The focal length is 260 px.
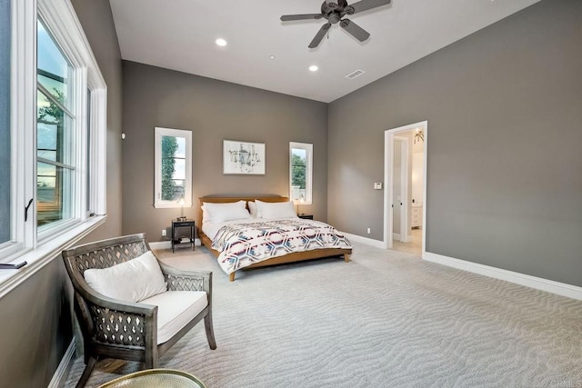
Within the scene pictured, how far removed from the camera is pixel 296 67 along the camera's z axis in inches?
187

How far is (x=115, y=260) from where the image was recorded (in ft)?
6.20

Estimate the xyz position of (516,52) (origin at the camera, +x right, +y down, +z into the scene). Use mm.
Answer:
(2901, -1821, 3273)

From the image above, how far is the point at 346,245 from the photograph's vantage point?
161 inches

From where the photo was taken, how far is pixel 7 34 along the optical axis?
119 centimetres

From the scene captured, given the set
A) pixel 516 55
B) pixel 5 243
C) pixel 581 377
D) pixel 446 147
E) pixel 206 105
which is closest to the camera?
pixel 5 243

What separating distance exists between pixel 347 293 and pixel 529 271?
233 cm

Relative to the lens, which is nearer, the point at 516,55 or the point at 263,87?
the point at 516,55

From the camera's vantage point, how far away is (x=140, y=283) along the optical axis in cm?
173

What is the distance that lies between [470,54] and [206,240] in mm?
5105

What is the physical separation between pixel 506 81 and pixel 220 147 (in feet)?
15.8

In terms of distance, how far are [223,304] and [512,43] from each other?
15.7 ft

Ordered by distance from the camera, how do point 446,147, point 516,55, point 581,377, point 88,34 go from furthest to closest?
1. point 446,147
2. point 516,55
3. point 88,34
4. point 581,377

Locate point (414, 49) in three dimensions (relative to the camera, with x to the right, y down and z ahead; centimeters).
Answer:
(199, -234, 412)

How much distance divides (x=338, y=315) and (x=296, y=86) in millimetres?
4809

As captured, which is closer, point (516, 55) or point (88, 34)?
point (88, 34)

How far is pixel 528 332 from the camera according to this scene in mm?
2162

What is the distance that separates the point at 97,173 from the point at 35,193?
71.3 inches

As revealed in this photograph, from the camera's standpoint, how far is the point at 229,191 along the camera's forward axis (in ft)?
18.1

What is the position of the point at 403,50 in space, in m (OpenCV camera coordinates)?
(1.83, -2.34, 4.14)

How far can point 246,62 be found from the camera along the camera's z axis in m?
4.54

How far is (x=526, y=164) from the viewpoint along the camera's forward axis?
320 centimetres

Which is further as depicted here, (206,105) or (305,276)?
(206,105)
